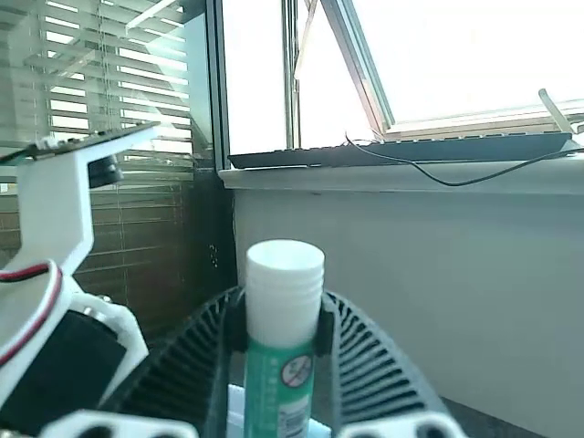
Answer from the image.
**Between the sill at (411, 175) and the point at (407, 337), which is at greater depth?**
point at (407, 337)

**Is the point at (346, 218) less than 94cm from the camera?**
Yes.

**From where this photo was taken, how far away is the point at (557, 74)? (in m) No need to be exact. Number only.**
0.68

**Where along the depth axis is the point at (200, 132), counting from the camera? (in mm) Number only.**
726

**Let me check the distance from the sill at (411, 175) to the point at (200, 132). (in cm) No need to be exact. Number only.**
43

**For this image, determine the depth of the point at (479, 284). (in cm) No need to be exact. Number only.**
43

